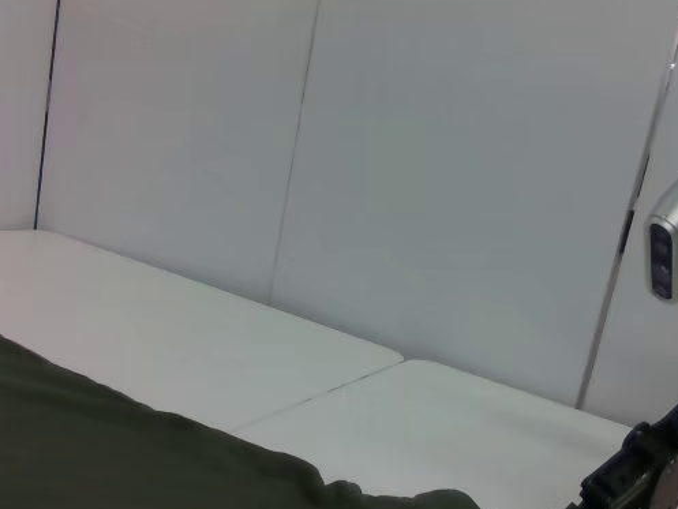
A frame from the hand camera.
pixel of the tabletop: (326, 388)
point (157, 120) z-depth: 100.5 cm
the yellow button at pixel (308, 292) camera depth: not visible
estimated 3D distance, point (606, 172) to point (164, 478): 48.6 cm
